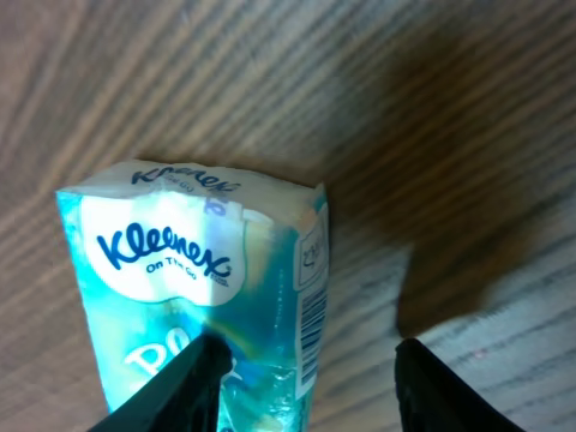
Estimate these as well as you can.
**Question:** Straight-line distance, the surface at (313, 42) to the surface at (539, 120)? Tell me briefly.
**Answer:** They're about 0.047 meters apart.

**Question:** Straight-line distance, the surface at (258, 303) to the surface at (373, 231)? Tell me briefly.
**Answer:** They're about 0.032 meters apart.

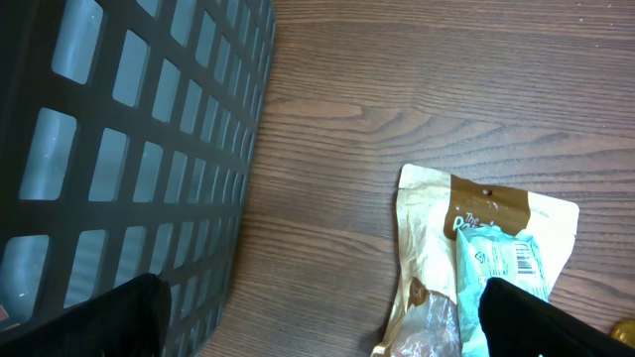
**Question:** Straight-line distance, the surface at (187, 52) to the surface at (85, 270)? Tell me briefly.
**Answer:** They're about 0.101 meters apart.

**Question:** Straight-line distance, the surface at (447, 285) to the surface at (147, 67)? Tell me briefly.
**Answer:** They're about 0.244 meters apart.

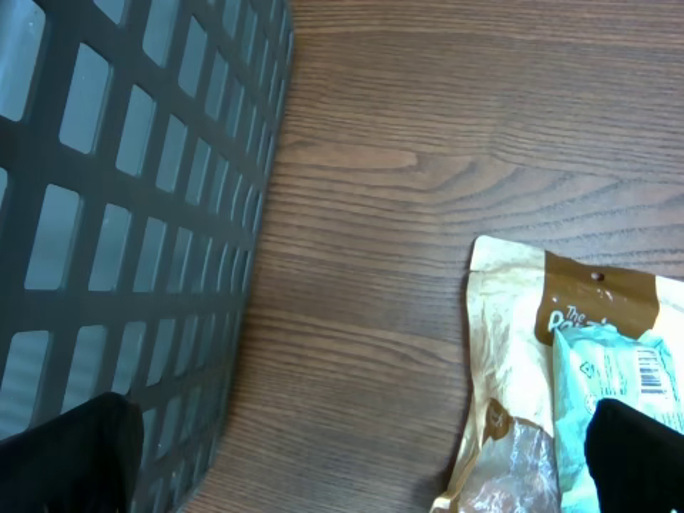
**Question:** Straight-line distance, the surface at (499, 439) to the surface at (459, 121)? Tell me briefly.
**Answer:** They're about 0.203 meters apart.

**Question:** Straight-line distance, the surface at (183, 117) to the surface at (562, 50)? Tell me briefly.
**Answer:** They're about 0.264 meters apart.

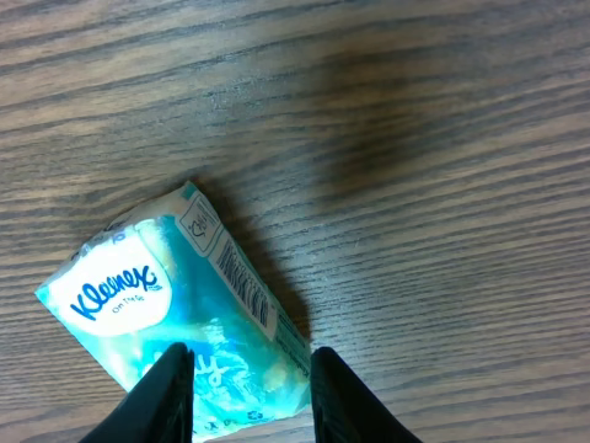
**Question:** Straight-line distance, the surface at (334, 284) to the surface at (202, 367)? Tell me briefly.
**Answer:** They're about 0.049 meters apart.

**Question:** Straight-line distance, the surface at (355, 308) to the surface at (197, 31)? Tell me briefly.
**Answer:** They're about 0.096 meters apart.

